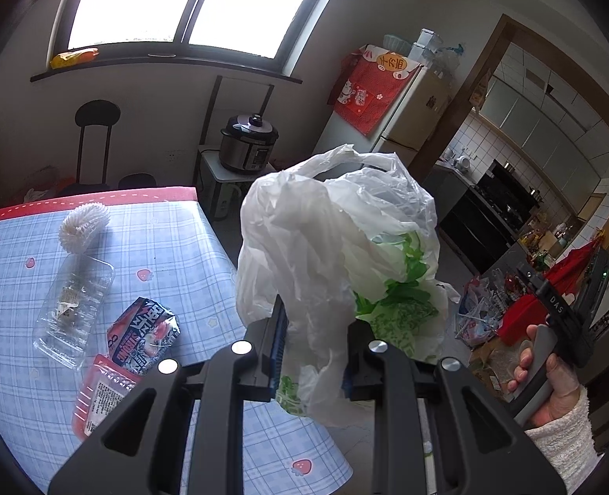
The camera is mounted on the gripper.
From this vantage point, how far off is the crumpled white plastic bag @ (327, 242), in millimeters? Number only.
92
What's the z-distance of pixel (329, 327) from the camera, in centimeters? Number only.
9.2
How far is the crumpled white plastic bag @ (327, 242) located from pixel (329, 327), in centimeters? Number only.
3.3
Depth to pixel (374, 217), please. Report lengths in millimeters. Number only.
113
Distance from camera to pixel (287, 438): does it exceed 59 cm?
No
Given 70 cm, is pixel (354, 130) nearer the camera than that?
No
